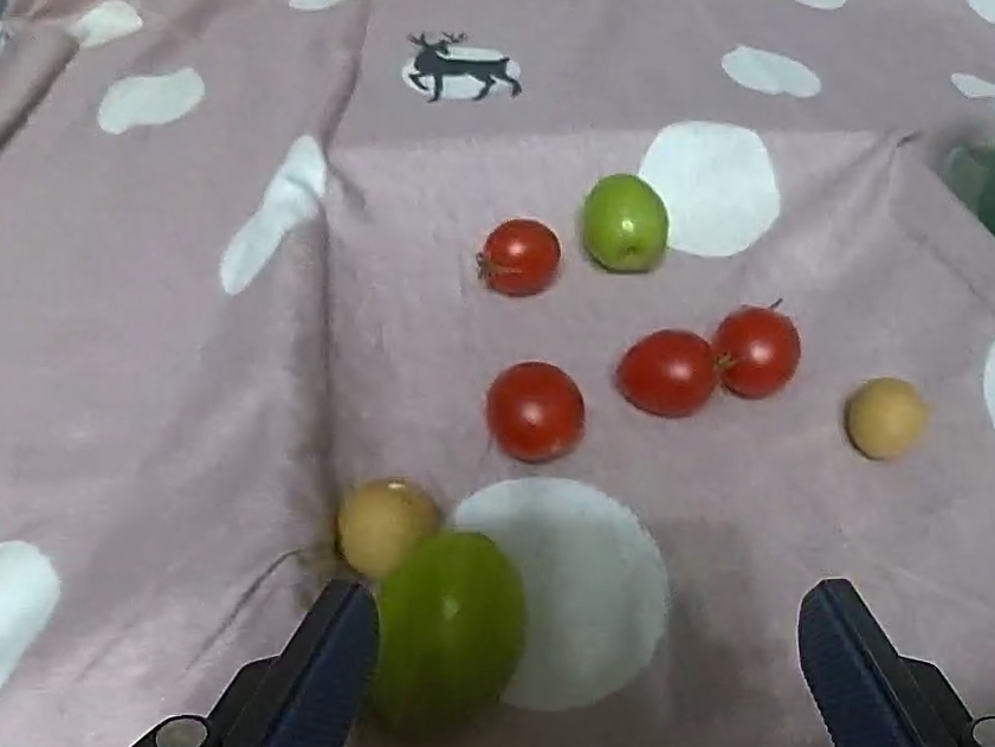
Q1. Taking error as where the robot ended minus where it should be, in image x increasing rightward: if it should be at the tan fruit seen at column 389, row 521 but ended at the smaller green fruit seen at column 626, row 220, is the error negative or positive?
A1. Positive.

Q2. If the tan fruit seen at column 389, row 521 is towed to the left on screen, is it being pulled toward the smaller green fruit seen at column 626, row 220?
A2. No.

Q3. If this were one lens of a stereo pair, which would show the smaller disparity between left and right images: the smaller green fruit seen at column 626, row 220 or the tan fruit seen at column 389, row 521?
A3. The smaller green fruit.

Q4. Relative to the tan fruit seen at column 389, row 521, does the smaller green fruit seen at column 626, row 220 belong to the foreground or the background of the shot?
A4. The background.

